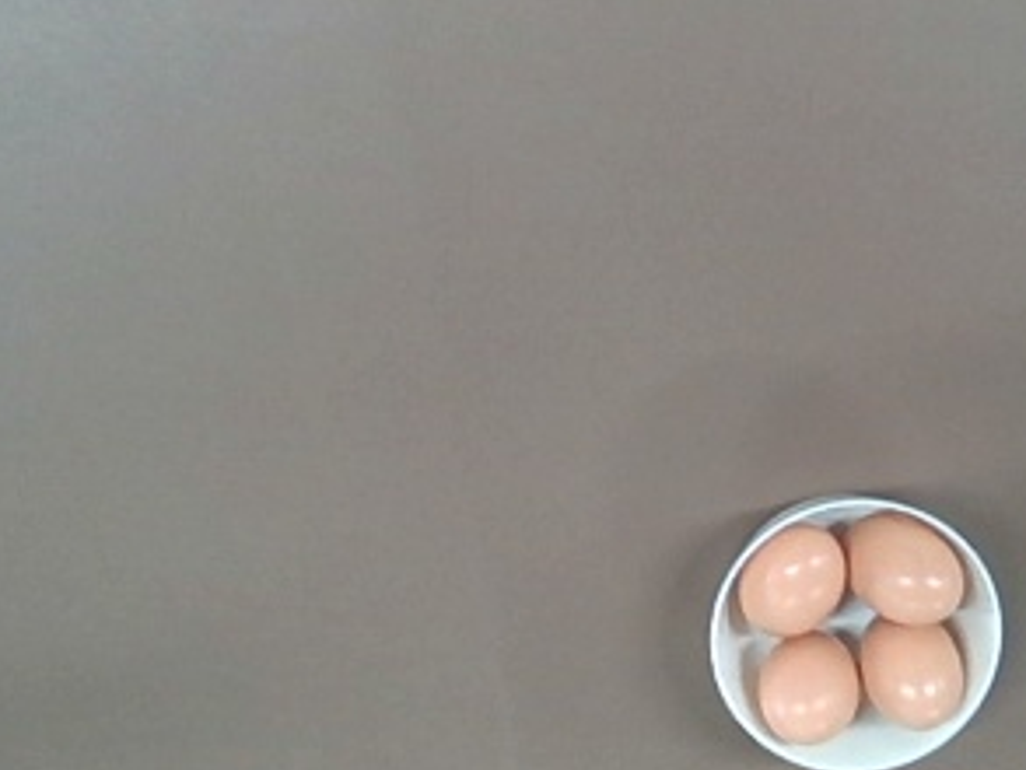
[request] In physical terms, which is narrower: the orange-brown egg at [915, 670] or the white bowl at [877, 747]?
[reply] the orange-brown egg
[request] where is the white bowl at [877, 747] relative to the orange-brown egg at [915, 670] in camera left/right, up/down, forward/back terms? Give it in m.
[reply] 0.012 meters left, 0.037 meters down and 0.019 meters forward
